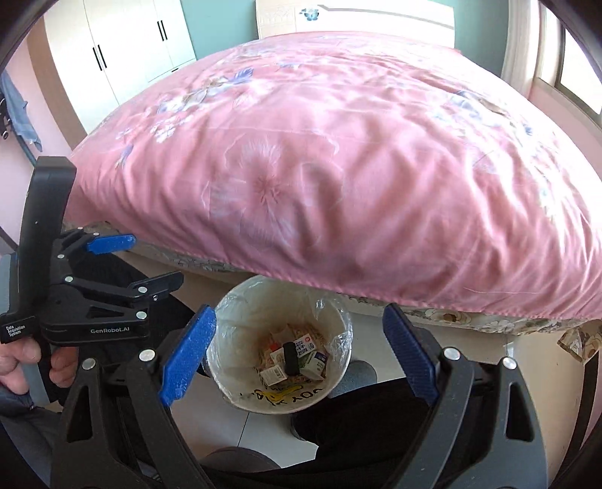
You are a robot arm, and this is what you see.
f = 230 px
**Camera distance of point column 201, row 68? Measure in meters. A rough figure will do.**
Approximately 0.72 meters.

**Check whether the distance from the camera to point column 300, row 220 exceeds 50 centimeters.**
No.

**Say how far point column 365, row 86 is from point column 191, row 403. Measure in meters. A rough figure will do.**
Approximately 0.89 meters.

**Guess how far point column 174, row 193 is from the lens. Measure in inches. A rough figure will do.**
Approximately 10 inches.

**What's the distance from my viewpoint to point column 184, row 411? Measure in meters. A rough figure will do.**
Approximately 0.51 meters.

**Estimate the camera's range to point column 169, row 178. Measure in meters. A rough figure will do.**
Approximately 0.25 meters.

